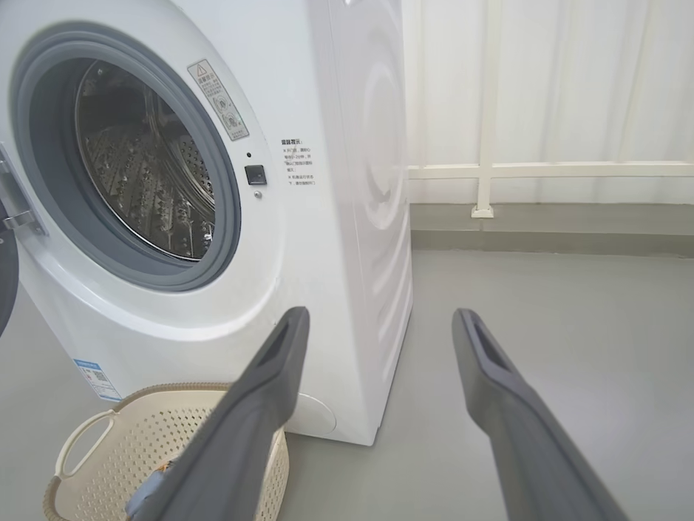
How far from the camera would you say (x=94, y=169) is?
0.57 m

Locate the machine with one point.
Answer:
(340, 177)

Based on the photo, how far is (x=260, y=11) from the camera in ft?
1.01

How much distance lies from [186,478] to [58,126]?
618 mm

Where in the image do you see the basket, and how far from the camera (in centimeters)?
(157, 437), 61.0 centimeters

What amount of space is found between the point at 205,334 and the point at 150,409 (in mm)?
173

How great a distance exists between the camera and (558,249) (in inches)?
41.36

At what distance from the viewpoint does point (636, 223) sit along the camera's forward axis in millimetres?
1005

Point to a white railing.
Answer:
[621, 170]

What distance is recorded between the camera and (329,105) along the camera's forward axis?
34.6cm

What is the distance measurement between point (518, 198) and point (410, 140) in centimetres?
43.2

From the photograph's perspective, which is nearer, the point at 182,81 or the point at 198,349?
the point at 182,81

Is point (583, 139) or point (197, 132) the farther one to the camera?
point (583, 139)

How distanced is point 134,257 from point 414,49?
923 millimetres

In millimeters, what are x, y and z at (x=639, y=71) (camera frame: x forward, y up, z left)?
(889, 500, -771)

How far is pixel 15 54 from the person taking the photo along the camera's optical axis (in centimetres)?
42.0

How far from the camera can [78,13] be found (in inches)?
14.63

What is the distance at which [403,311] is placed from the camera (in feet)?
2.59

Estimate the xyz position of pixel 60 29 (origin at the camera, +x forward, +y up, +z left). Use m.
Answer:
(0.389, 0.246, 0.307)

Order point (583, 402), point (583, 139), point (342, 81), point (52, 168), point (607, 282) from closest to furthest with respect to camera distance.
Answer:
point (342, 81) → point (52, 168) → point (583, 402) → point (607, 282) → point (583, 139)
